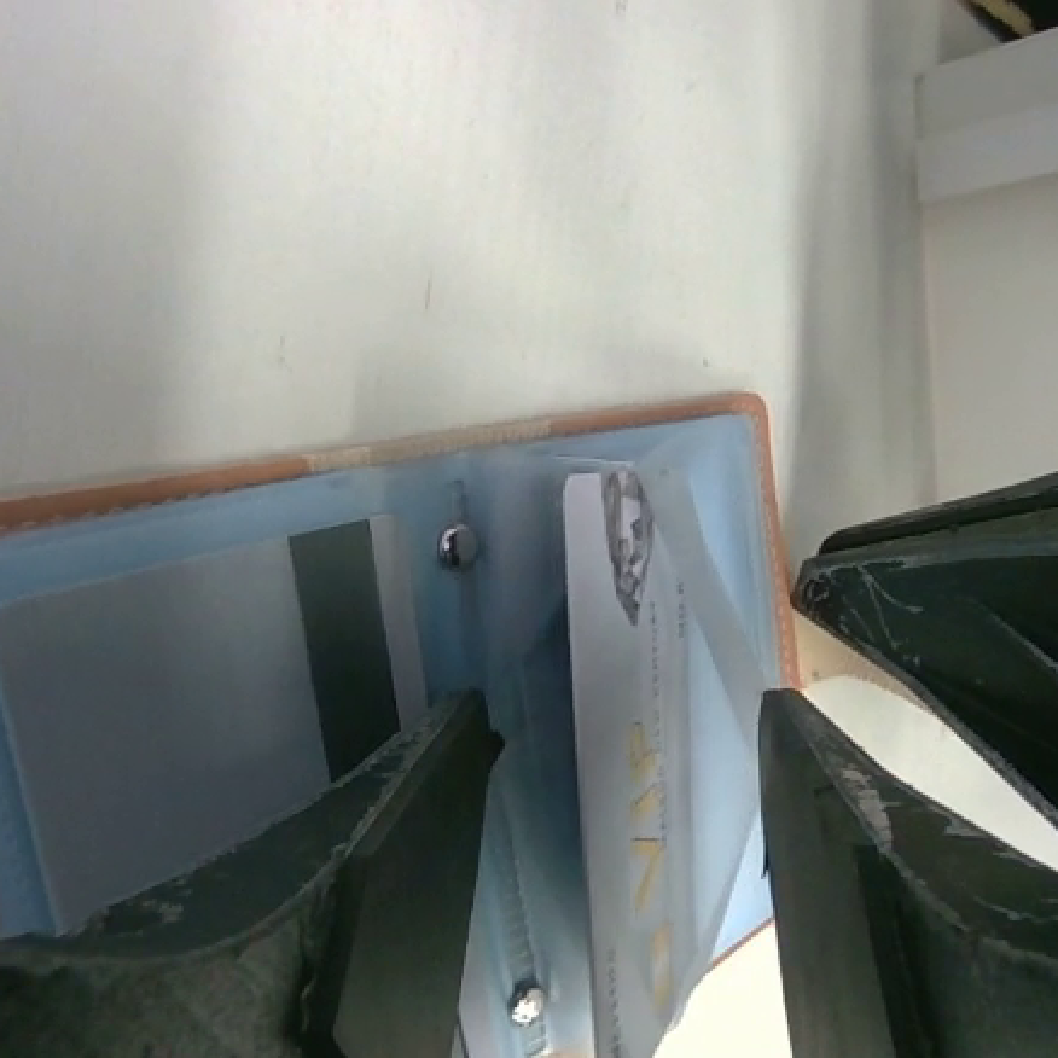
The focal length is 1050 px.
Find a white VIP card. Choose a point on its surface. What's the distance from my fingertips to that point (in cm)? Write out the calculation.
Where the fingertips would meet: pixel (618, 714), depth ≈ 14.9 cm
White VIP card: pixel (626, 602), depth ≈ 15.6 cm
Forward = object depth − fingertip depth = 15.6 − 14.9 = 0.7 cm
Right of the fingertips ≈ 0.1 cm
Down from the fingertips ≈ -1.6 cm
Straight-line distance = √(forward² + right² + down²) = √(0.7² + 0.1² + (-1.6)²) = 1.7 cm
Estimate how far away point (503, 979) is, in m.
0.15
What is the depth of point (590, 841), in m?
0.15
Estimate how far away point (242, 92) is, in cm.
12.7
